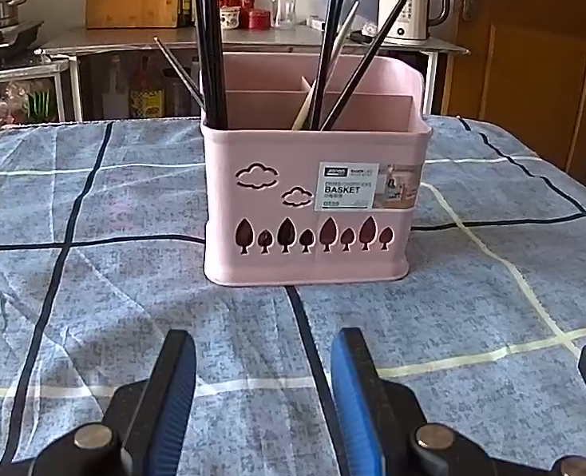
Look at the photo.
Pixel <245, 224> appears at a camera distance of 31.6cm.
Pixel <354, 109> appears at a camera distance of 32.7cm.
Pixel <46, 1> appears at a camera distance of 136.6cm.
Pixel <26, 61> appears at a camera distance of 108.5cm.
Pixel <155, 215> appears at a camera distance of 39.6cm.
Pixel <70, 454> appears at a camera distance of 6.8cm.
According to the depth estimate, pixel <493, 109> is 155.4cm from the camera.
